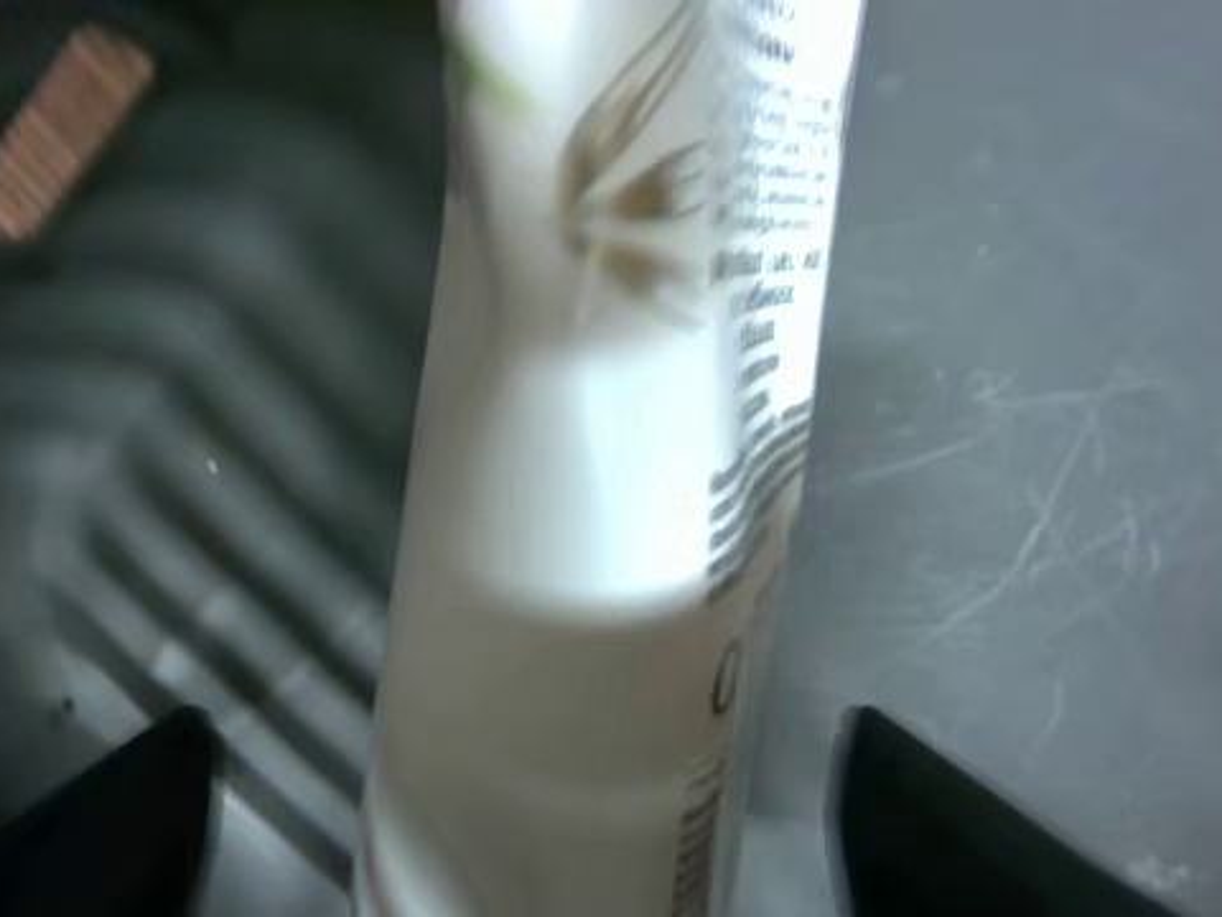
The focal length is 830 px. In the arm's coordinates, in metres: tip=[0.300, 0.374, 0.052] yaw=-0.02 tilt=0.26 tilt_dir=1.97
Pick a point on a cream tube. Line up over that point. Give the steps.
Cream tube: pixel (586, 793)
Spot straight below the gripper: (526, 643)
Offset right in the picture ≈ 0.010 m
Offset up in the picture ≈ 0.012 m, ignoring height (the point only appears below the landing spot because of the viewpoint)
Picture right, in the arm's axes = (cos(yaw), sin(yaw)) = (cos(-0.02), sin(-0.02)) = (1.000, -0.020)
Picture up, in the arm's axes = (-sin(yaw), cos(yaw)) = (0.020, 1.000)
Move = offset right × picture right + offset up × picture up = 0.010 × (1.000, -0.020) + 0.012 × (0.020, 1.000) = (0.010, 0.012) m
New position = tip + move = (0.300, 0.374) + (0.010, 0.012) = (0.310, 0.386) m
Distance to move = √(0.010² + 0.012²) = 0.016 m
Lined up before the move (within 0.02 m)? 0.016 < 0.02, so yes
